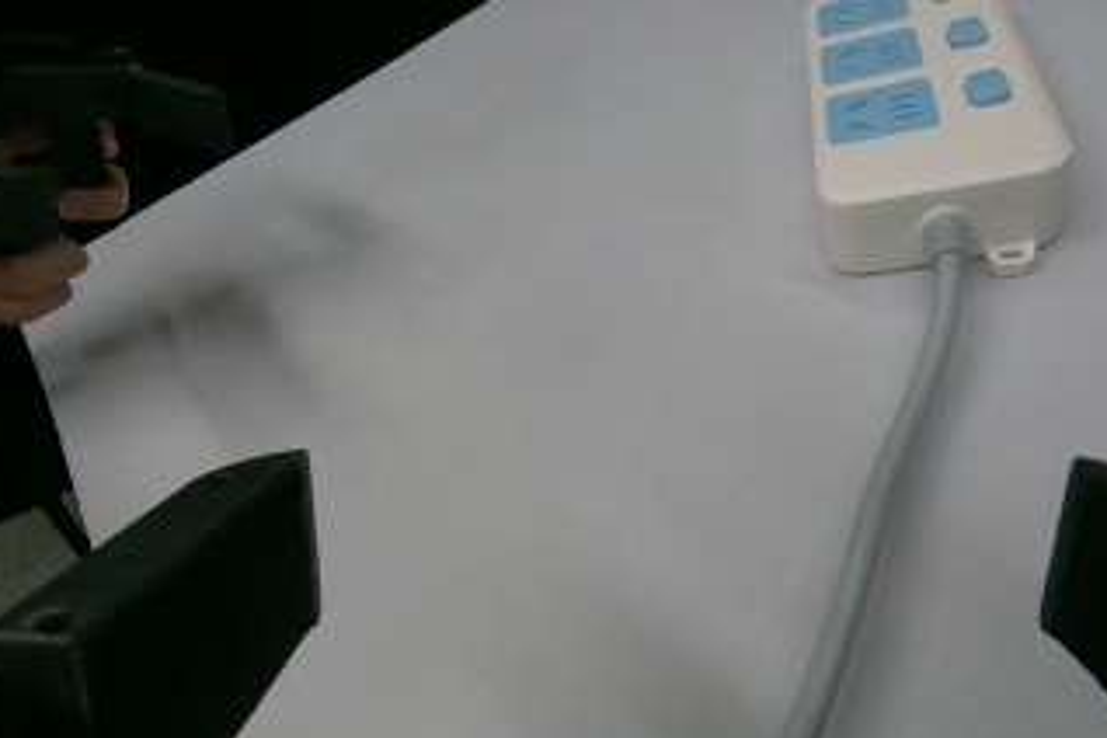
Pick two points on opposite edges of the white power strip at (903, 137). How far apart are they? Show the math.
Real size ≈ 7.3 cm
Edge pixels: (816, 137), (1066, 137)
Apparent size = 1066 - 816 = 250 px
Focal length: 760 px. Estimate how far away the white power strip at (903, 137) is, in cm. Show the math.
Distance from the camera = focal length * real size / apparent size = 760 * 7.3 / 250 = 22.2 cm
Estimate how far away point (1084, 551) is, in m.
0.085
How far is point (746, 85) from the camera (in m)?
0.354
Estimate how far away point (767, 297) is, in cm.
25.1
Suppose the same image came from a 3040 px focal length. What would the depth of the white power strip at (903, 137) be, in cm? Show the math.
Distance from the camera = focal length * real size / apparent size = 3040 * 7.3 / 250 = 88.8 cm
